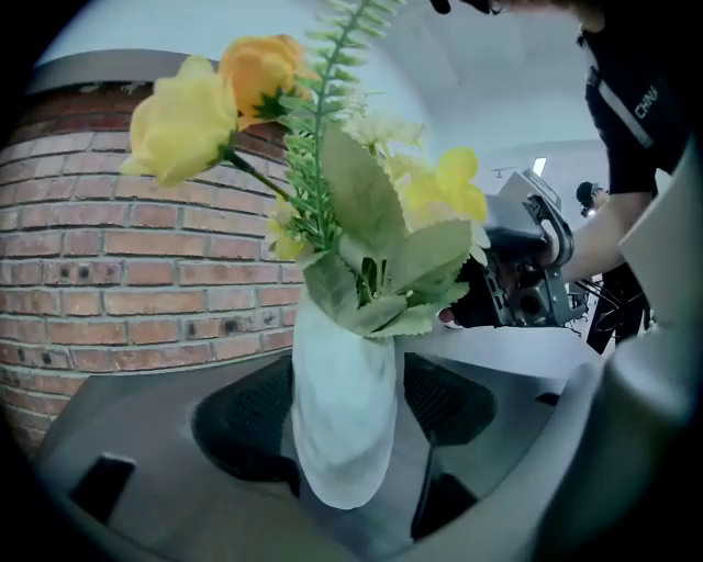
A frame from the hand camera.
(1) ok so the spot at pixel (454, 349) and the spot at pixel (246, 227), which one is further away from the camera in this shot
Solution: the spot at pixel (454, 349)
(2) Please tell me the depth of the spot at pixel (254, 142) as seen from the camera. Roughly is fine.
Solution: 34 centimetres
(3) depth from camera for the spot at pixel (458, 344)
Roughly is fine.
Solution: 44 centimetres
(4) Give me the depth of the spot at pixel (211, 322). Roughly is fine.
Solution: 30 centimetres
